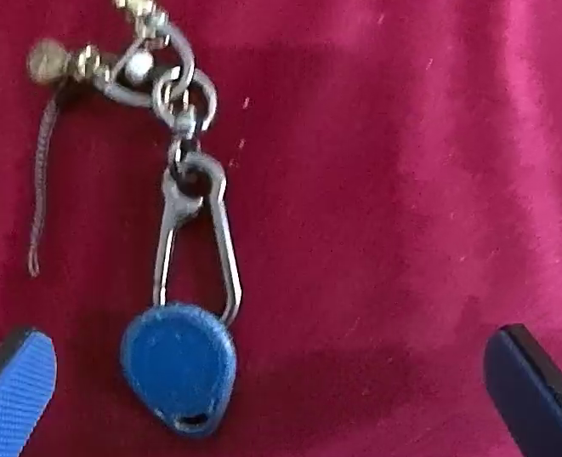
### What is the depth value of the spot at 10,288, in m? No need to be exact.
roughly 0.12 meters

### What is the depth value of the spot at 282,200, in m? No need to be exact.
roughly 0.13 meters

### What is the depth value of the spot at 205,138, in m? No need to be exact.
roughly 0.13 meters

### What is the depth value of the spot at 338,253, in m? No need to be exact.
roughly 0.13 meters

